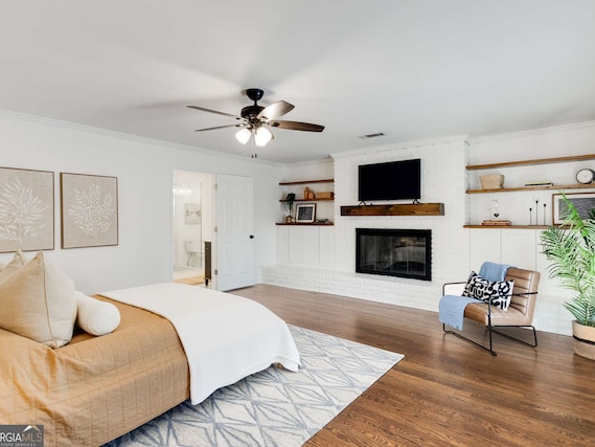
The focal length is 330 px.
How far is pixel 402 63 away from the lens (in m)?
2.47

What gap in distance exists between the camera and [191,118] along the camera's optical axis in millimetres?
3887

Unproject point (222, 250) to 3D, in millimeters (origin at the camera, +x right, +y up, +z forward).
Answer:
(-1345, -489, 5948)

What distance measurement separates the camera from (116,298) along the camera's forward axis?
283 centimetres

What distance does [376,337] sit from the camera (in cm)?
359

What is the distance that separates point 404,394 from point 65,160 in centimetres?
450

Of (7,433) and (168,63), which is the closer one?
(7,433)

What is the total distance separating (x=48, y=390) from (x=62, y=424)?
181 mm

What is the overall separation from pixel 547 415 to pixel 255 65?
322 cm

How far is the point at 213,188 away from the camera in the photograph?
5.87 metres

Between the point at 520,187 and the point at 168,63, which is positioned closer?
the point at 168,63

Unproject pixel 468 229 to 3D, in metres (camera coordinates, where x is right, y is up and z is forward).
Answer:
(2.46, -0.09, 4.57)

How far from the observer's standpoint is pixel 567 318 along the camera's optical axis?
3.57m

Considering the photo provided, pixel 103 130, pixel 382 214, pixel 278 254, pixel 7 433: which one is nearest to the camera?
pixel 7 433

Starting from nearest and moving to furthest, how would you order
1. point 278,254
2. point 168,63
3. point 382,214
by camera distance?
1. point 168,63
2. point 382,214
3. point 278,254

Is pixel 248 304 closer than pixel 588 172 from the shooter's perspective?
Yes

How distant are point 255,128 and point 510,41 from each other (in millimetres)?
2108

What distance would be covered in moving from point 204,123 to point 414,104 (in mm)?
2466

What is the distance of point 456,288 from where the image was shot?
158 inches

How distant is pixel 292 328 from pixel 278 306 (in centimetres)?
103

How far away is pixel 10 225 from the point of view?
371 centimetres

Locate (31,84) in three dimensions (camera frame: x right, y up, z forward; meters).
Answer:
(-2.29, 1.20, 2.94)

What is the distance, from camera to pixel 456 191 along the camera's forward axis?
4667 mm
